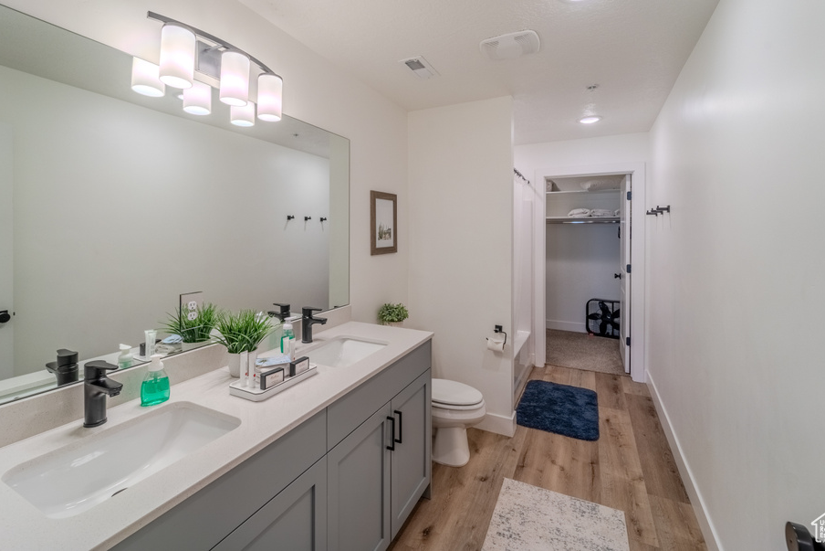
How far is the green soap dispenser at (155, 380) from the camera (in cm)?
119.3
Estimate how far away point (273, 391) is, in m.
1.239
